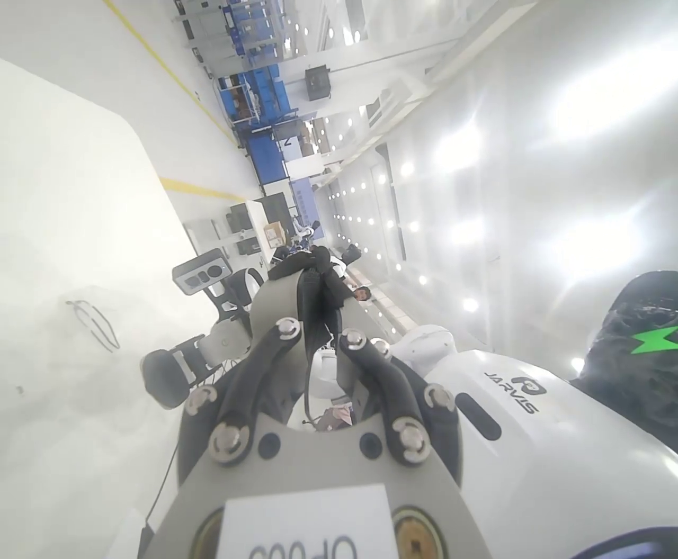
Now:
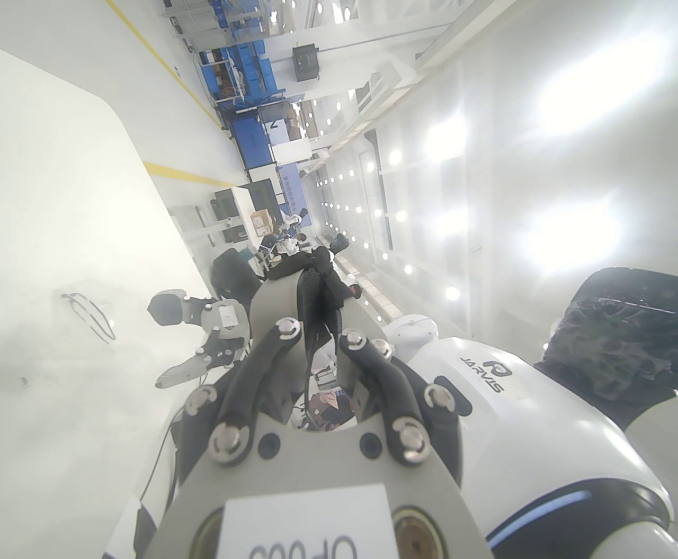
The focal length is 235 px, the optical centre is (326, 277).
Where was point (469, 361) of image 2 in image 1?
[495, 376]
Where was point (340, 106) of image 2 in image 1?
[352, 122]
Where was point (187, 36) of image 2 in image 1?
[207, 64]
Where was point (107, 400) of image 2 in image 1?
[107, 411]
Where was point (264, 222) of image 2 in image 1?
[277, 234]
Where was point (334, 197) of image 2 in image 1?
[346, 210]
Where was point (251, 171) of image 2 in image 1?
[265, 186]
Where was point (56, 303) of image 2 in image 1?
[60, 309]
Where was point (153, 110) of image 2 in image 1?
[174, 132]
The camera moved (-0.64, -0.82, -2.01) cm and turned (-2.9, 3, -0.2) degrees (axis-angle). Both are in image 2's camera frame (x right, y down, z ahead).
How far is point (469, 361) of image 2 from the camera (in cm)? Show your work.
Match in image 1: (495, 376)
Lens distortion: small
Without the rotation = (495, 376) rotated by (2.9, -3, 0.2) degrees = (474, 360)
Parallax in x = 474 - 469 = 5 px, too small to triangulate
Estimated depth ≈ 37.3 cm
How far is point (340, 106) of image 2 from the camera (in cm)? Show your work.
Match in image 1: (352, 122)
Lens distortion: small
Without the rotation = (352, 122) rotated by (2.9, -3, 0.2) degrees = (341, 105)
Parallax in x = 341 - 340 = 1 px, too small to triangulate
Estimated depth ≈ 608.8 cm
